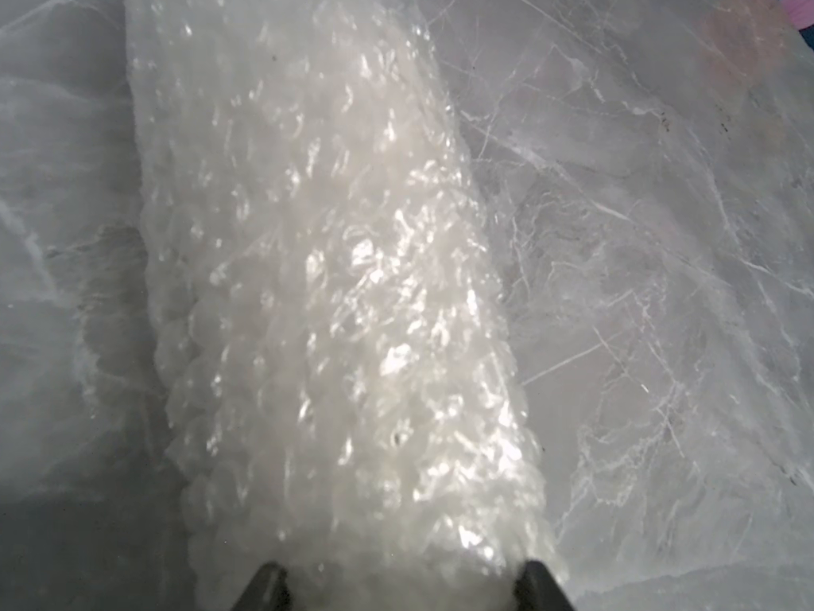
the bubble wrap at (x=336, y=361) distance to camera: 9.6 centimetres
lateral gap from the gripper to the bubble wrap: left by 1.4 centimetres
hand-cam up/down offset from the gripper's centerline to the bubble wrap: up by 3.3 centimetres
